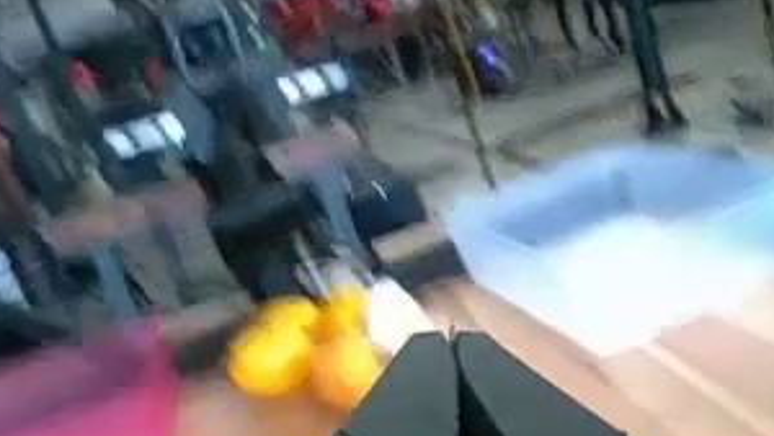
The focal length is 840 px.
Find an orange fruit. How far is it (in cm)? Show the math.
Pixel: (272, 352)
Edges: (270, 326), (270, 396)
Size in pixels = 396 - 326 = 70 px
True size ≈ 5.2 cm
Distance from the camera = focal length * true size / size in pixels = 840 * 5.2 / 70 = 62.4 cm
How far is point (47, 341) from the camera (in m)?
0.78
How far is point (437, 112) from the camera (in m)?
4.53
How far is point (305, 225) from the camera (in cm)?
75.7
